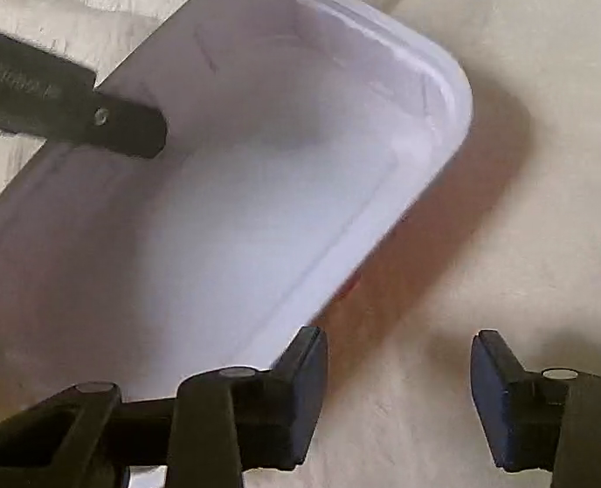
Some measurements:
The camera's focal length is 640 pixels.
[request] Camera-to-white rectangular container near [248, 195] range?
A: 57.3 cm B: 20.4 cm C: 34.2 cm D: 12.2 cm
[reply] B
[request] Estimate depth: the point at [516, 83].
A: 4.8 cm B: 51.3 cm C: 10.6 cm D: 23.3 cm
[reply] D
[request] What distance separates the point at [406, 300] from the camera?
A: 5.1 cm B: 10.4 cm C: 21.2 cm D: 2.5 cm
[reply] C
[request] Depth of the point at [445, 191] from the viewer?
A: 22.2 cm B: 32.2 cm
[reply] A
